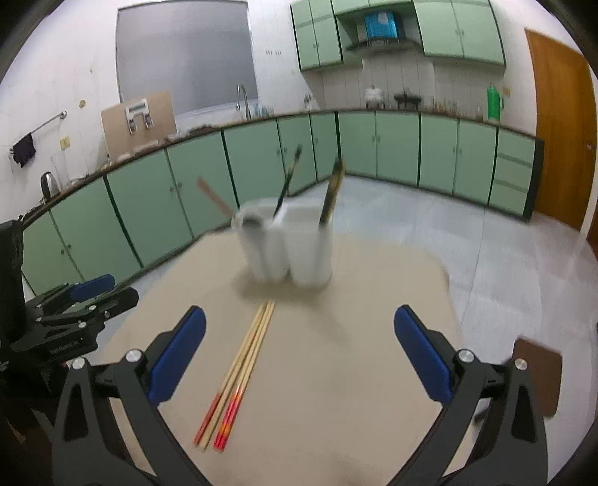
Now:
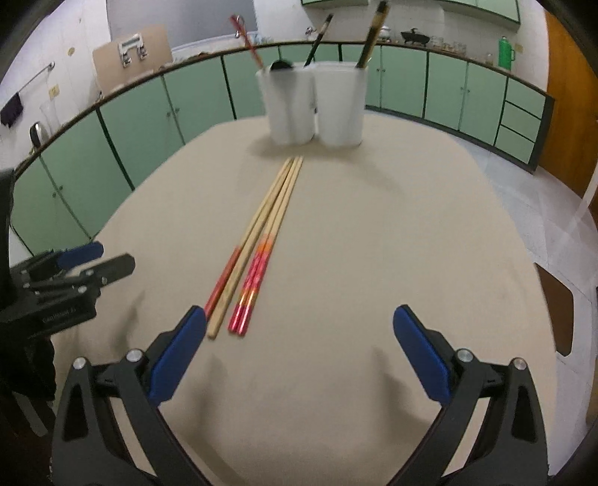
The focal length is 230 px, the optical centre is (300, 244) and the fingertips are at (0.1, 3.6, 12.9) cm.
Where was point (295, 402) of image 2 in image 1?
out of view
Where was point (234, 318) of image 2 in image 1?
[216, 442]
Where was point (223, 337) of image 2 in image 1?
[209, 452]
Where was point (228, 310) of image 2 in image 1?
[212, 437]
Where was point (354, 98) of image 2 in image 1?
[316, 250]
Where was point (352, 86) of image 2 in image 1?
[316, 244]
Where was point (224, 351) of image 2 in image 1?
[210, 460]
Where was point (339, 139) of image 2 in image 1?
[308, 281]
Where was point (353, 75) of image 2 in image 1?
[316, 235]
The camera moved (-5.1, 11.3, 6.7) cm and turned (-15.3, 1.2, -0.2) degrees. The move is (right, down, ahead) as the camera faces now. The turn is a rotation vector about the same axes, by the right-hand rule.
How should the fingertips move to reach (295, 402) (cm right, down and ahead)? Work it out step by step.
Match in image 1: out of view, so can't triangulate
Depth ≈ 11.1 cm
Right of the camera ≈ -0.3 cm
Down from the camera ≈ 9.3 cm
From the fingertips = (right, down, depth) − fingertips = (-0.3, 9.3, 11.1) − (0.1, 3.6, 12.9) = (-0.4, 5.7, -1.8) cm
Between the fingers? no
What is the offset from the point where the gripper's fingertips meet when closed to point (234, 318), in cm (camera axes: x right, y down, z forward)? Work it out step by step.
Match in image 1: (216, 442)
Lens distortion: too large to triangulate
Depth ≈ 14.8 cm
Right of the camera ≈ -4.5 cm
Down from the camera ≈ 5.1 cm
From the fingertips = (right, down, depth) − fingertips = (-4.5, 5.1, 14.8) − (0.1, 3.6, 12.9) = (-4.6, 1.5, 1.9) cm
Between the fingers? no
